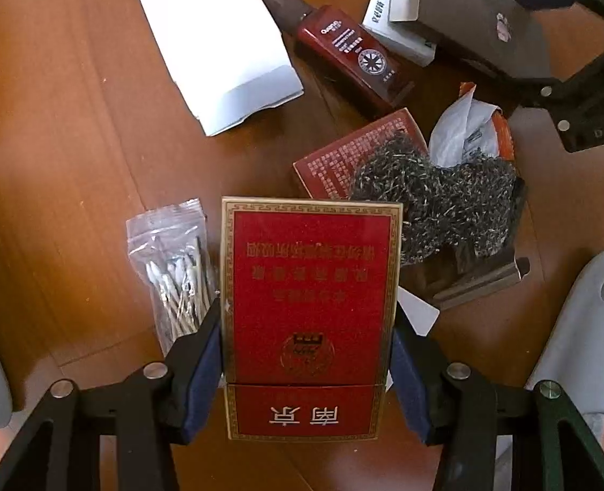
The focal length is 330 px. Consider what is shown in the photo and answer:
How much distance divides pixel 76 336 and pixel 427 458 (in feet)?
0.965

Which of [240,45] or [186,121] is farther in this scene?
[186,121]

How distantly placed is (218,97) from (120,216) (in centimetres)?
9.9

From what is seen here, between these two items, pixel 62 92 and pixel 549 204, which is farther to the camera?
pixel 549 204

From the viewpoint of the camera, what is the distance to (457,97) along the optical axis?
0.644ft

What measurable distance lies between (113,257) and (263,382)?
133mm

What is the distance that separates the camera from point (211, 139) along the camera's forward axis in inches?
7.09

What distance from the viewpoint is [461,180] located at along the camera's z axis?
149 mm

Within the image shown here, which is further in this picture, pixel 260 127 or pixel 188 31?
pixel 260 127

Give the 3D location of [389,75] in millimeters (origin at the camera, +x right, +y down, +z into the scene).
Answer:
(48, -91, 157)

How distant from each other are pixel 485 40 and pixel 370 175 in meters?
0.115

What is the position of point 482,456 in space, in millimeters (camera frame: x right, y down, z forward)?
(36, 43, 49)

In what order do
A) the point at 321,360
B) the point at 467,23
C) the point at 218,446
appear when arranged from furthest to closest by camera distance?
the point at 218,446, the point at 467,23, the point at 321,360

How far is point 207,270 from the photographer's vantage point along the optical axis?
0.603 ft

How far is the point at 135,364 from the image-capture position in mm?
187

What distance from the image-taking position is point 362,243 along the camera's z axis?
0.325 feet

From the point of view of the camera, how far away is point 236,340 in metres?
0.101

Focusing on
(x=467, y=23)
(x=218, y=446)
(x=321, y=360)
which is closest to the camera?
(x=321, y=360)

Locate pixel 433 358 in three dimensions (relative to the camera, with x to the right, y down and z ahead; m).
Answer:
(0.037, 0.033, 0.085)

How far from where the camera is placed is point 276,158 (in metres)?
0.187

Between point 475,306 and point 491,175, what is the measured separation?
0.343 ft

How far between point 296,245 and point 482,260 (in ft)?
0.418

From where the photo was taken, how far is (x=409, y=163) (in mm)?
141
